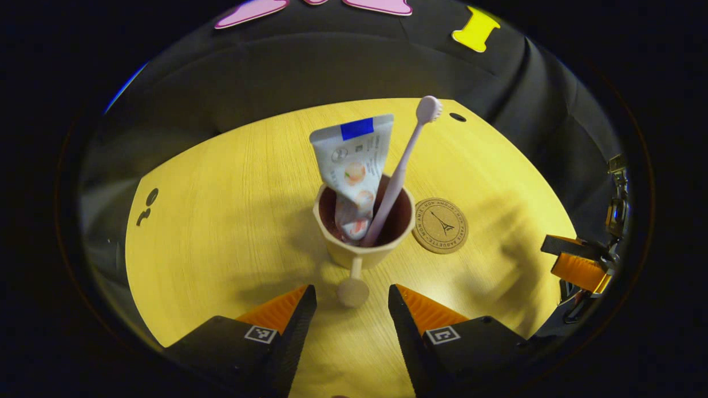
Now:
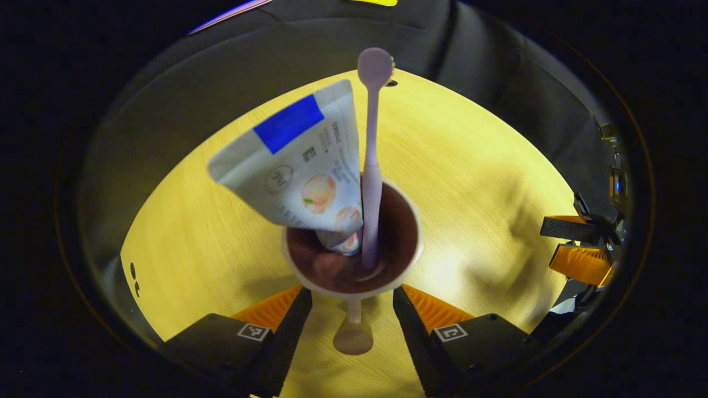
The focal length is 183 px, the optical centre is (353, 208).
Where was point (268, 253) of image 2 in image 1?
hidden
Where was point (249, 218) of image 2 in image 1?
hidden
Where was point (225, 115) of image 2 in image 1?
[332, 95]
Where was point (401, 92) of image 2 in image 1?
[469, 129]
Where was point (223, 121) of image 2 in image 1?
[327, 99]
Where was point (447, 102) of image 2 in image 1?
[499, 145]
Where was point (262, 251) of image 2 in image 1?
hidden
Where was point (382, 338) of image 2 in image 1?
hidden
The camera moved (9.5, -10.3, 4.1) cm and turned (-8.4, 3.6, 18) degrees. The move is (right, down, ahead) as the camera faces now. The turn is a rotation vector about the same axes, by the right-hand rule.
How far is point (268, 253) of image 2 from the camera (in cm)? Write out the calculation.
In image 1: hidden, so can't triangulate
Depth ≈ 21.0 cm
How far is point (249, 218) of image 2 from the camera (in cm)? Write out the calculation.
In image 1: hidden, so can't triangulate
Depth ≈ 22.9 cm
